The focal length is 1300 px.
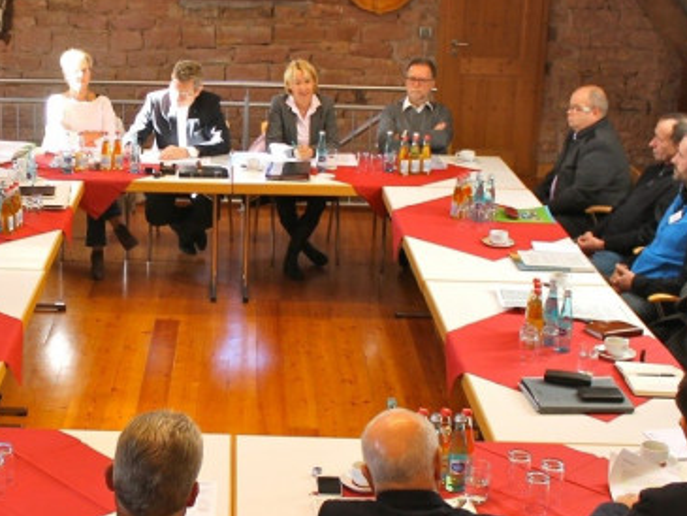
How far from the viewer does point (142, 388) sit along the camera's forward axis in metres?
5.96

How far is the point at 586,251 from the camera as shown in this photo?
6943 millimetres

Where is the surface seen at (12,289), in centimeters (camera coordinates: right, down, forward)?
(-130, 12, 504)

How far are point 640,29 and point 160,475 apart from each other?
875 centimetres

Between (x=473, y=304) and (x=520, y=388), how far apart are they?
0.86 metres

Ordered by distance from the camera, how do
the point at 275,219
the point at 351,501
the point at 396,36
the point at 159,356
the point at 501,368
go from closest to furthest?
the point at 351,501 → the point at 501,368 → the point at 159,356 → the point at 275,219 → the point at 396,36

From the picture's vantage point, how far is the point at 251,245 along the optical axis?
27.2ft

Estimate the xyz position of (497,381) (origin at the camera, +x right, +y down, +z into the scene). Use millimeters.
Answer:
(502, 405, 4360)

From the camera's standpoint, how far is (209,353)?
646cm

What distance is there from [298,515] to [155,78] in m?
7.56

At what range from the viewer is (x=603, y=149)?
712 cm

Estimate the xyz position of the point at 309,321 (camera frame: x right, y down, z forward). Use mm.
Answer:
(-183, 338, 7005)

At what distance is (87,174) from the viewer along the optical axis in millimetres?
6994

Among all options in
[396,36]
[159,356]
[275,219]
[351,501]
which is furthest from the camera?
[396,36]

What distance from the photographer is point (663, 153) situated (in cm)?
664

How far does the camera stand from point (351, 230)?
29.0 feet

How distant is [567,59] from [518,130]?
69 cm

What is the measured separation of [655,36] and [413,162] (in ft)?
13.8

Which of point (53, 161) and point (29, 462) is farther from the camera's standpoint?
point (53, 161)

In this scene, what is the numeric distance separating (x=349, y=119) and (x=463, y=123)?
93 cm

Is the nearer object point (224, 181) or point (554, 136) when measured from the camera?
point (224, 181)

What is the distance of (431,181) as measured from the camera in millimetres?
7261

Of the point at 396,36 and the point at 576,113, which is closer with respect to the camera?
the point at 576,113
